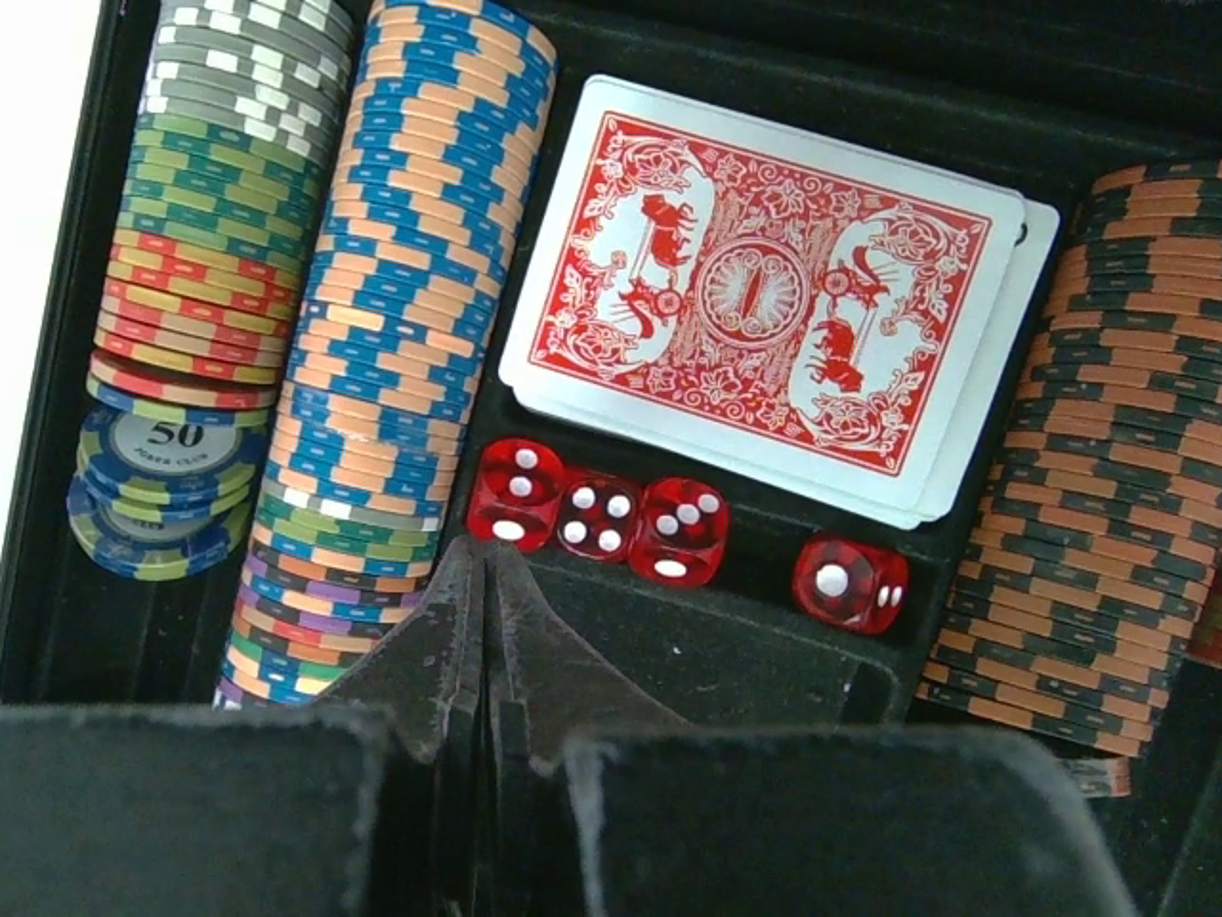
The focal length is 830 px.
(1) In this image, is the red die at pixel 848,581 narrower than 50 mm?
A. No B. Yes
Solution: B. Yes
